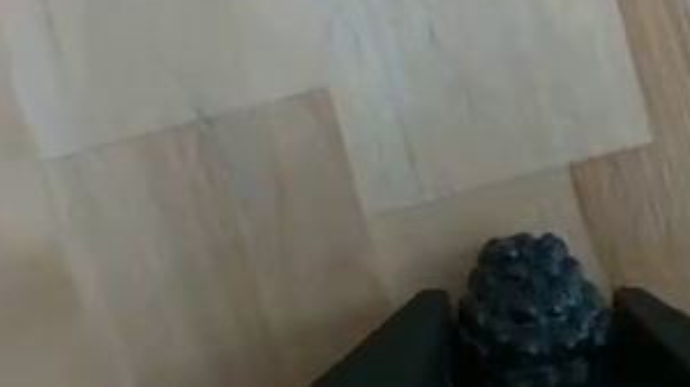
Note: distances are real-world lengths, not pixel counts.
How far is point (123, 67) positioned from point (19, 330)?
40 mm

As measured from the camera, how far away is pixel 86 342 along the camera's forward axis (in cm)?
11.4

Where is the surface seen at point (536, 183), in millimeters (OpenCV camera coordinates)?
(28, -2, 105)

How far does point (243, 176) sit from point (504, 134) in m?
0.037

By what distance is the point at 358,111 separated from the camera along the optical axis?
4.26 inches

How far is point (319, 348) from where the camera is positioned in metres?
0.110

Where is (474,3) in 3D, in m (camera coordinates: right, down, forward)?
(0.018, -0.027, 0.106)

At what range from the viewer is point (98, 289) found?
0.373 feet

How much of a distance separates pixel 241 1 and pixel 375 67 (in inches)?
0.82

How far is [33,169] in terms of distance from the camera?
11.4cm

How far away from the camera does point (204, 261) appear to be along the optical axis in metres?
0.112

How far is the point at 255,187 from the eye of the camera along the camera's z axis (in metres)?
0.110

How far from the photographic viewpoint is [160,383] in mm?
113

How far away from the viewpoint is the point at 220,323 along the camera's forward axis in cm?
11.2

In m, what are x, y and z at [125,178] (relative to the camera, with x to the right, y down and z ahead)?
(-0.030, -0.002, 0.113)

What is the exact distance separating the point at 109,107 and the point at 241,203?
0.075ft

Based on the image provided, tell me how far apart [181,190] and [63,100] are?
2.1 centimetres

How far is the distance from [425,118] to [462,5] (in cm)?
1.7
